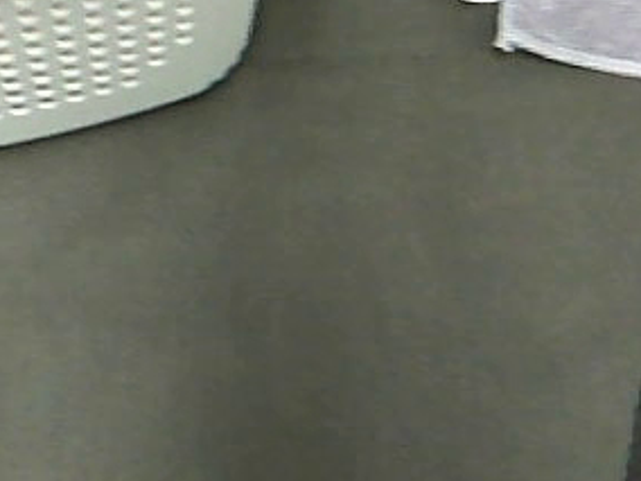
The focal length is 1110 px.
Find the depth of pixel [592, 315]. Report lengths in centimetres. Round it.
about 43 cm

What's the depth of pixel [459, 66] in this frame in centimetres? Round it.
about 46 cm

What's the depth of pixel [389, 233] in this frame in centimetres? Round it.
about 43 cm

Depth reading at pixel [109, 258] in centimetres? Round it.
about 41 cm

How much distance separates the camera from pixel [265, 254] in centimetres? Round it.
about 42 cm

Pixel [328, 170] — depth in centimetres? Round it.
about 44 cm

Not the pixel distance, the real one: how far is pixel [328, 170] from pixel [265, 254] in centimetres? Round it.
about 4 cm

